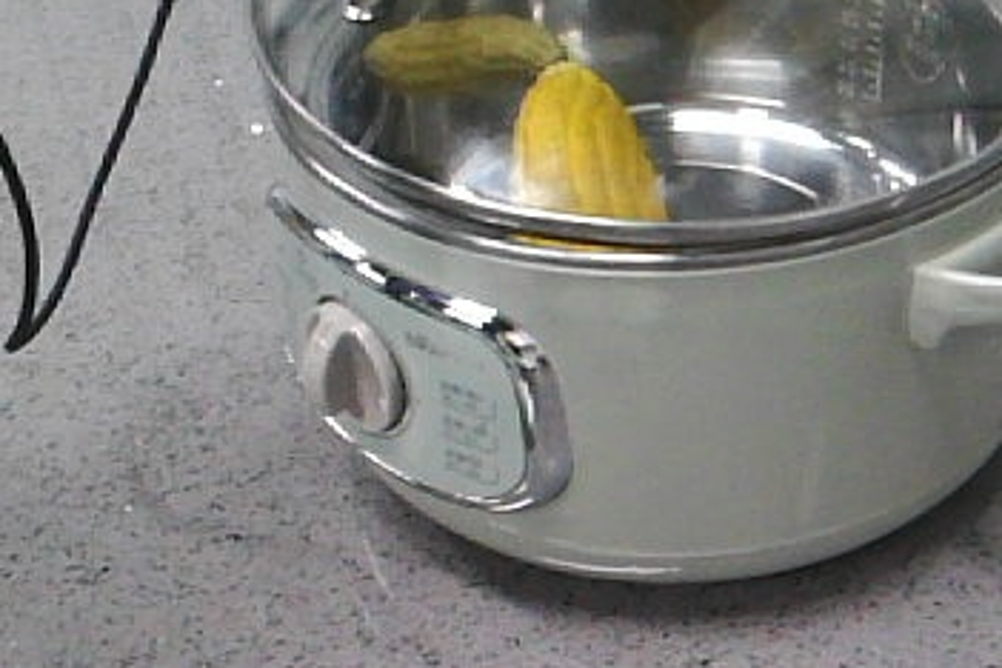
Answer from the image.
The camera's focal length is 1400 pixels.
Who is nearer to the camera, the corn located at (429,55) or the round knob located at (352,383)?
the round knob
